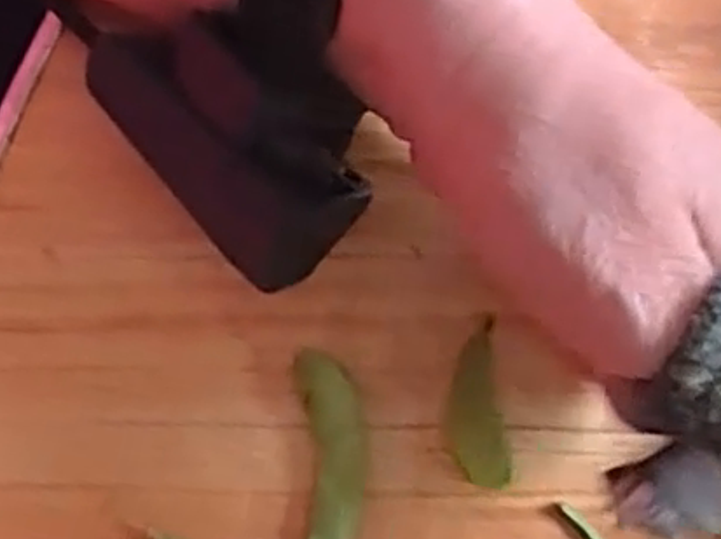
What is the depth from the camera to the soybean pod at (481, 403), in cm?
26.8
